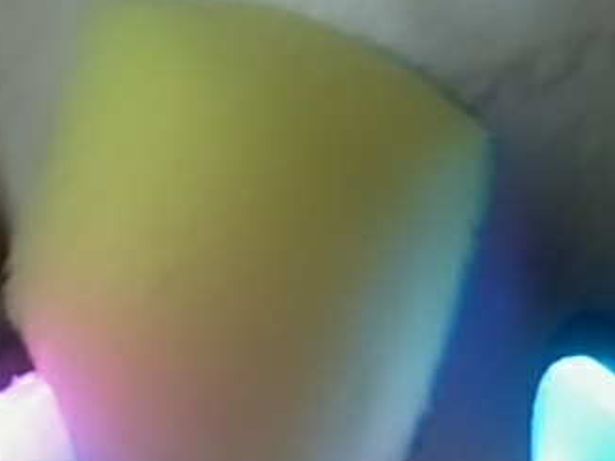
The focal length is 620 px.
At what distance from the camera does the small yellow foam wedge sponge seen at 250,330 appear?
7.4cm or so.
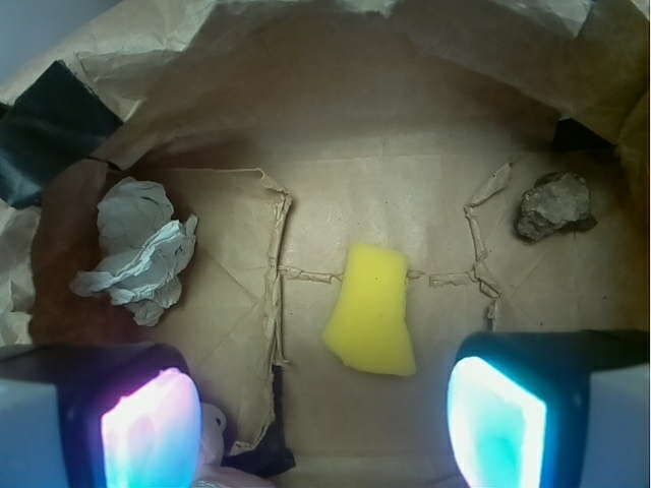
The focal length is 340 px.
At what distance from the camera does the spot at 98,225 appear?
15.0cm or so.
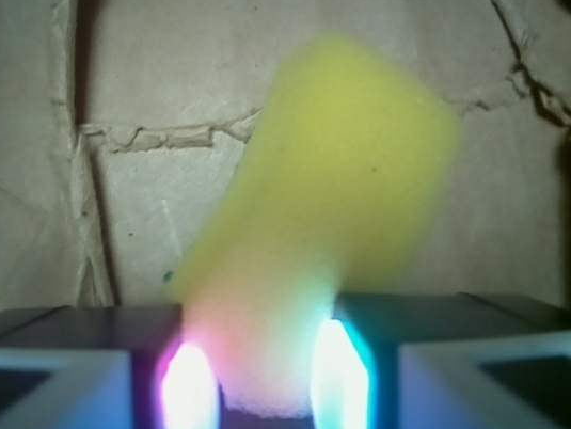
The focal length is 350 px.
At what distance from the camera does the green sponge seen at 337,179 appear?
7.7cm or so.
